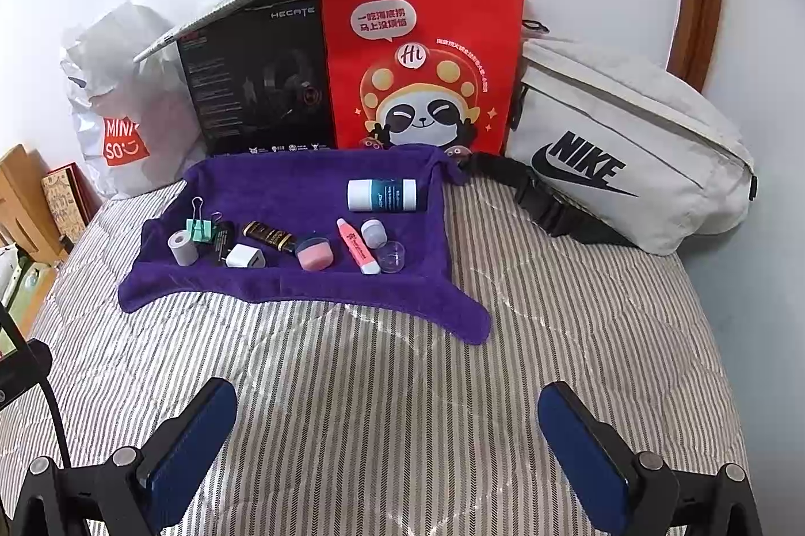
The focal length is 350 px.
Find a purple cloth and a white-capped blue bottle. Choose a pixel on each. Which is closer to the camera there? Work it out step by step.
Purple cloth: at (296, 191), depth: about 42.7 cm
White-capped blue bottle: at (376, 194), depth: about 37.2 cm
Depths: 37.2 < 42.7
Closer to the camera: white-capped blue bottle
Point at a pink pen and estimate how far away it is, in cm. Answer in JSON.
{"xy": [366, 261], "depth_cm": 33.6}
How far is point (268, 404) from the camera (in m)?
0.265
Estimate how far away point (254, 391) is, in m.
0.272
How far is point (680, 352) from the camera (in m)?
0.272
